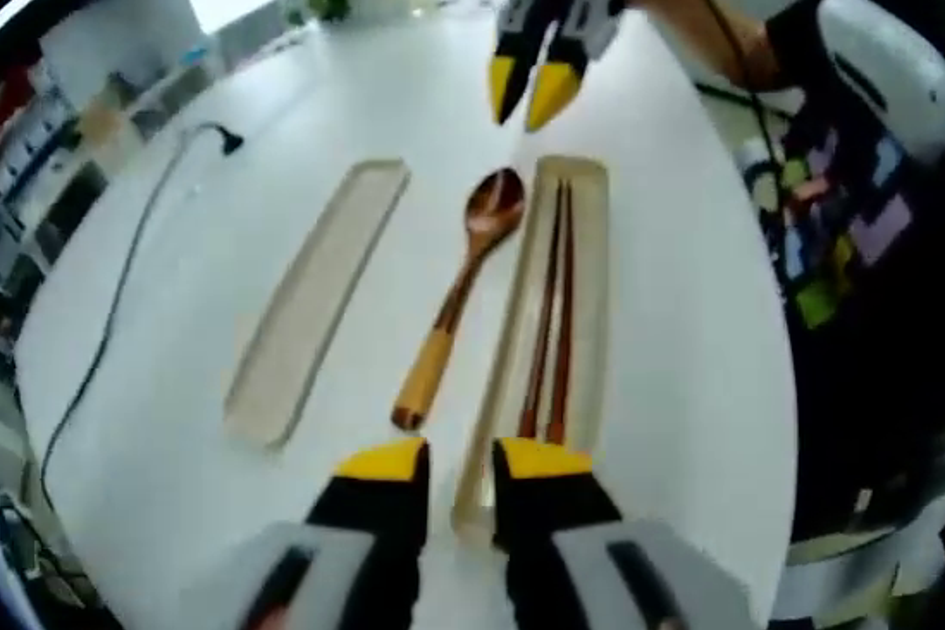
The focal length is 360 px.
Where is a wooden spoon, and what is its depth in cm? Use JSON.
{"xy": [458, 295], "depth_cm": 19.8}
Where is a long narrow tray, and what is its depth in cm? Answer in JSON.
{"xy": [589, 241], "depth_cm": 21.4}
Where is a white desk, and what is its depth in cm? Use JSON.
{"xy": [179, 372], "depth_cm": 19.8}
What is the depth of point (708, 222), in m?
0.212
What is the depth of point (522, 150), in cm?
28.3
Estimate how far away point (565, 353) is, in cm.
17.2
